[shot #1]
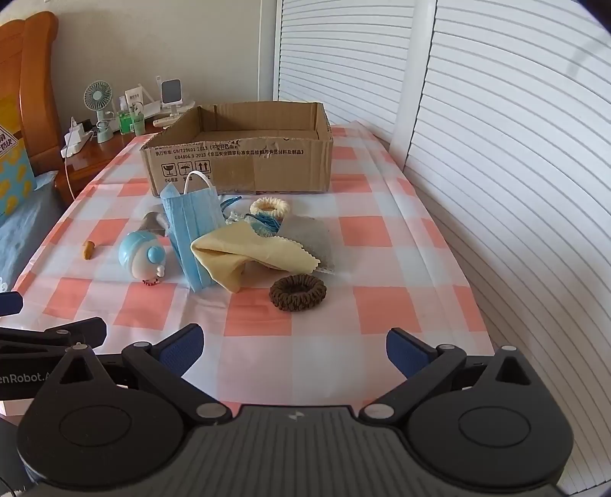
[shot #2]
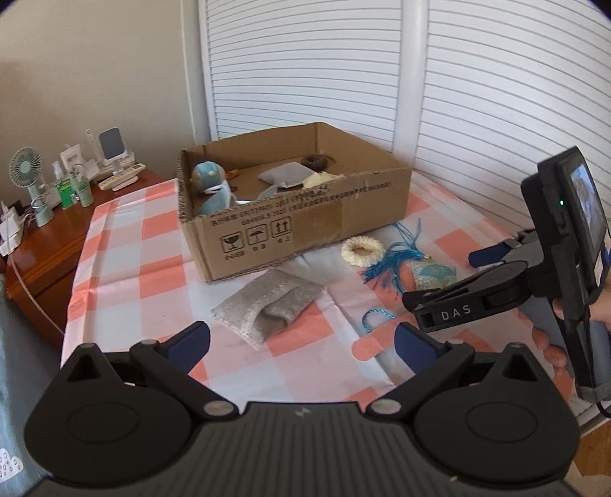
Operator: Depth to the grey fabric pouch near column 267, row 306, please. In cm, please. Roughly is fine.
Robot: 23
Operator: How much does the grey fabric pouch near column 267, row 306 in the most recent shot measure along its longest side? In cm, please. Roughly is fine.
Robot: 8
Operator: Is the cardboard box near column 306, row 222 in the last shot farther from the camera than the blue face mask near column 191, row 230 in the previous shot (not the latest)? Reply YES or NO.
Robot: YES.
